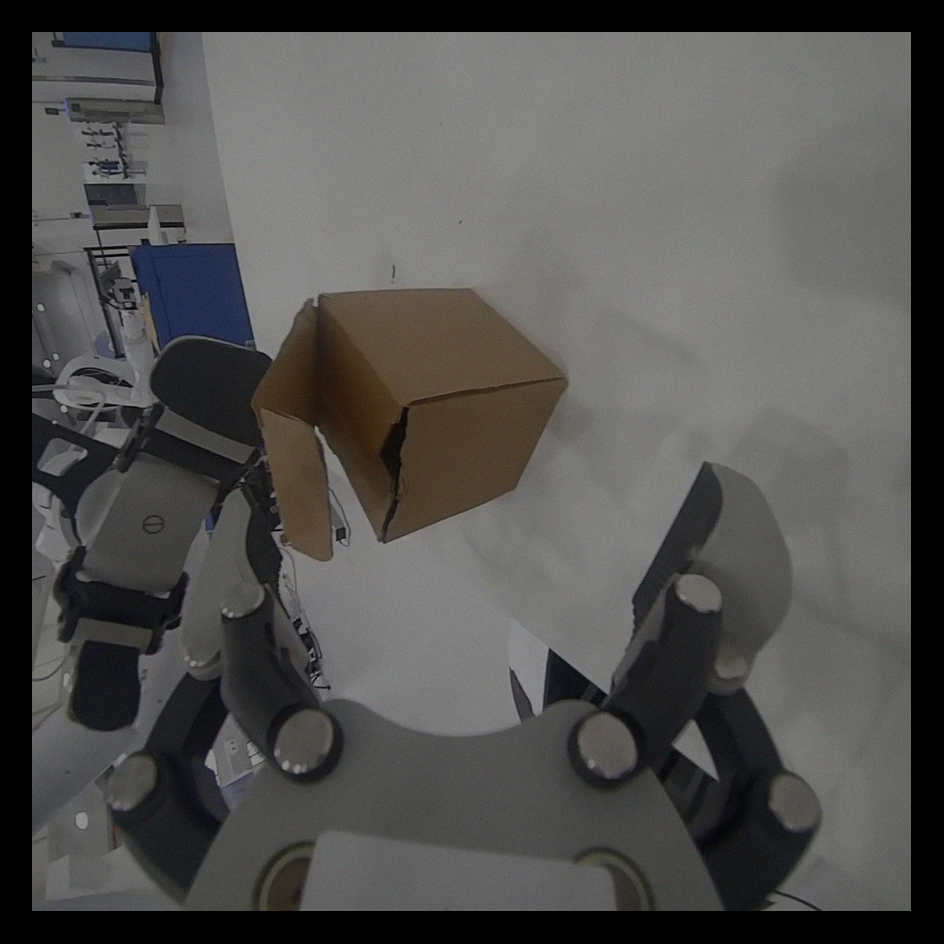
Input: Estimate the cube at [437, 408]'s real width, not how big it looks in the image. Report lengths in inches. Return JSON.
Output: {"answer_in": 5}
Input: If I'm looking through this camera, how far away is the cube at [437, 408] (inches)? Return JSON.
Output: {"answer_in": 6}
